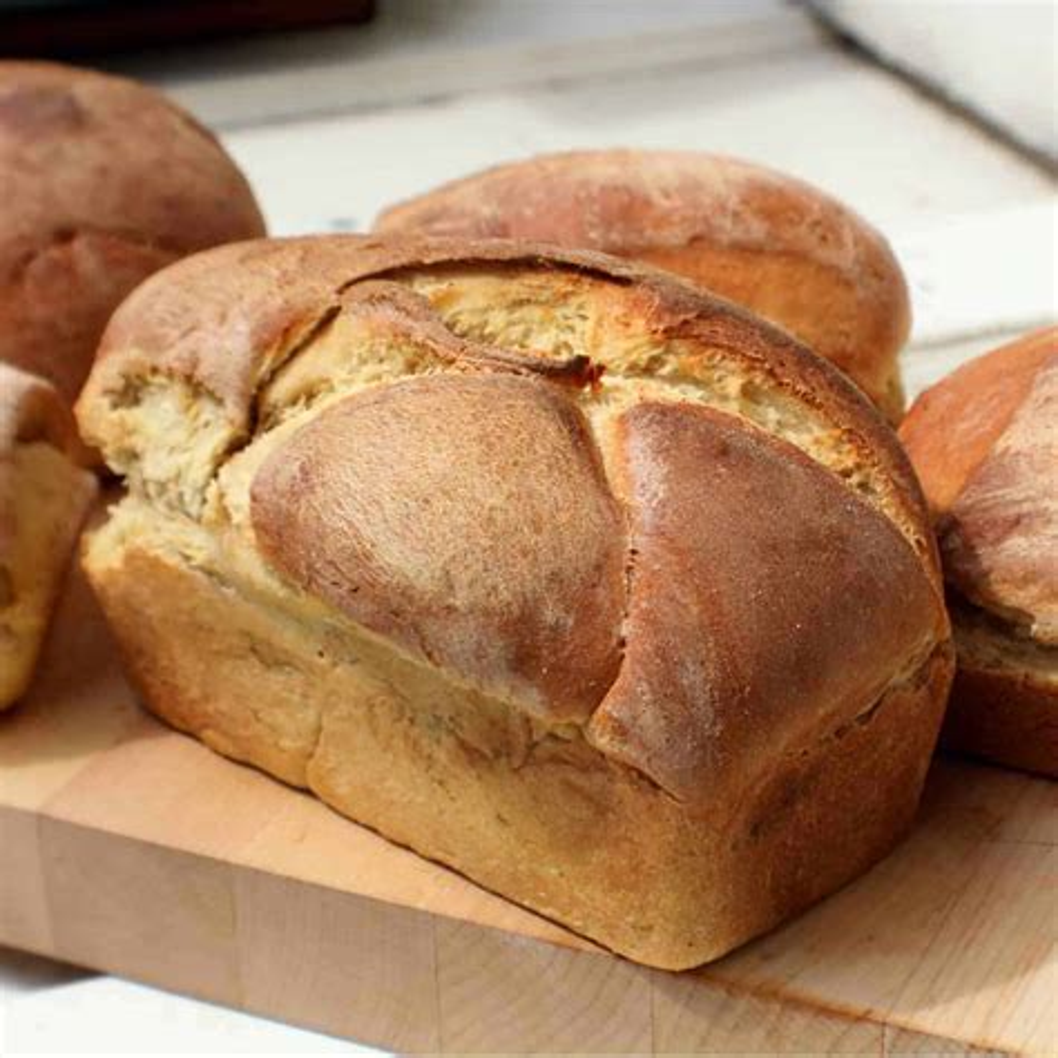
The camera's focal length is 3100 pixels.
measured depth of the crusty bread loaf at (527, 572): 0.675 metres
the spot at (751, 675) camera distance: 0.673 metres
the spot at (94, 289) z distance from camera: 0.916 metres
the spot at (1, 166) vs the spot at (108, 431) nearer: The spot at (108, 431)
